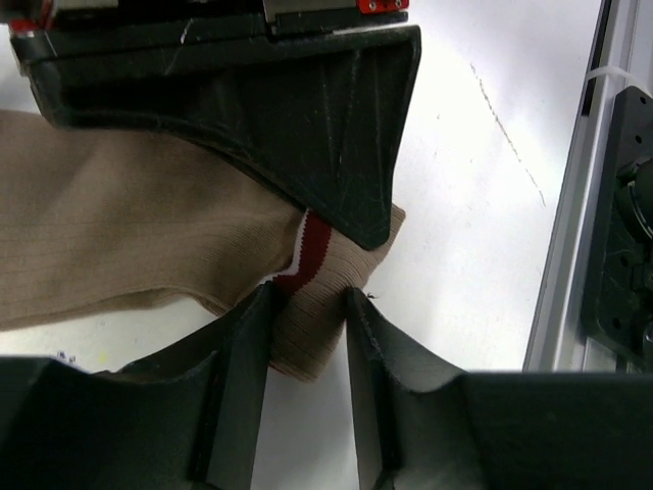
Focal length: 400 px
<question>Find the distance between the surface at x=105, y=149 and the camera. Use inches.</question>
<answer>6.3 inches</answer>
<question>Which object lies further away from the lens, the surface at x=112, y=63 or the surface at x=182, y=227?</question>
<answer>the surface at x=182, y=227</answer>
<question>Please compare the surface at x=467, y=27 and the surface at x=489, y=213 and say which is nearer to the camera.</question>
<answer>the surface at x=489, y=213</answer>
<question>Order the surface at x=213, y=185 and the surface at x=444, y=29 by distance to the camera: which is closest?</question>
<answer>the surface at x=213, y=185</answer>
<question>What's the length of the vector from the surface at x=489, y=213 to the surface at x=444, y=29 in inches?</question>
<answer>5.0 inches</answer>
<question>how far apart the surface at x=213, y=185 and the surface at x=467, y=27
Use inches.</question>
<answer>8.3 inches</answer>
